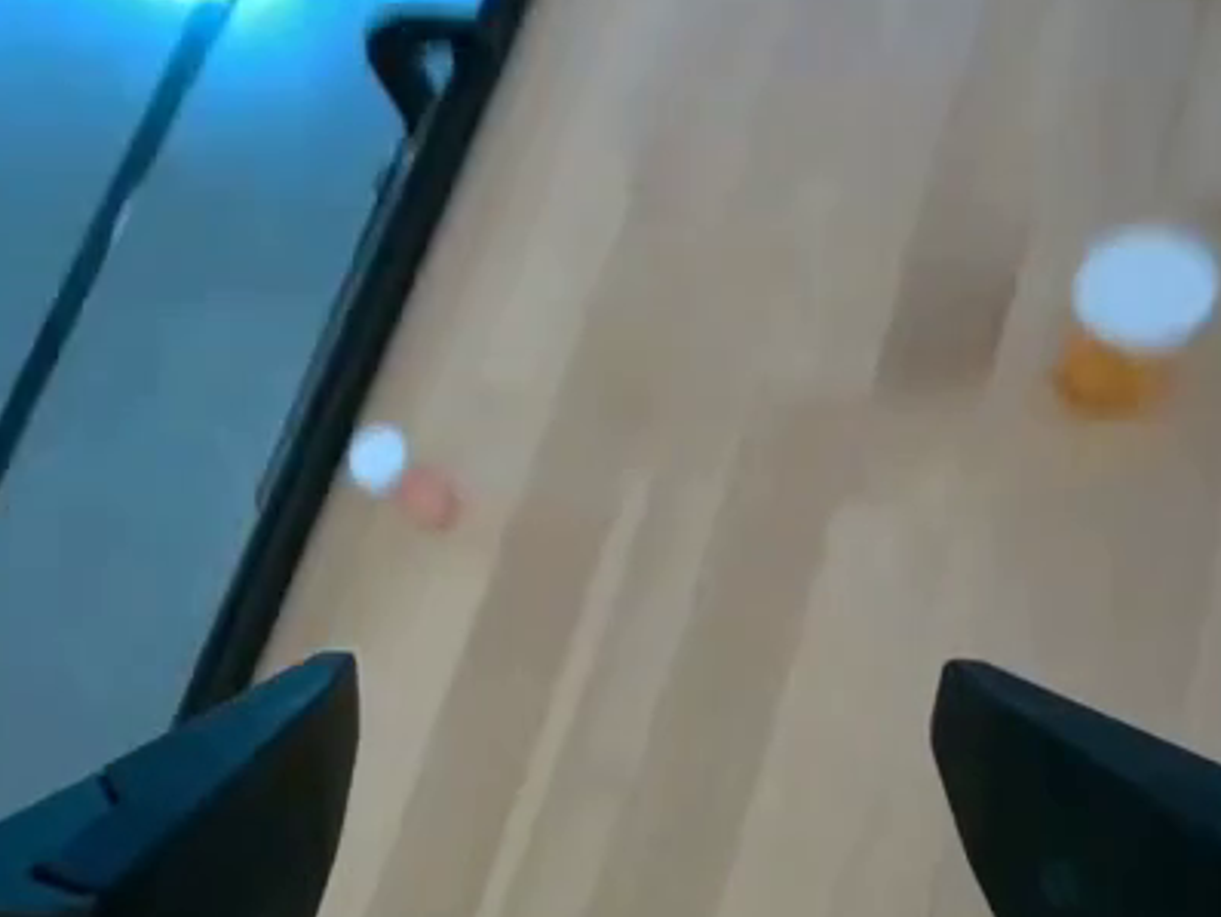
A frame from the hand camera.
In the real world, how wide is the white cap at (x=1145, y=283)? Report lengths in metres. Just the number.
0.046
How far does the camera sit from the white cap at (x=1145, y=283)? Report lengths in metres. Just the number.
0.348
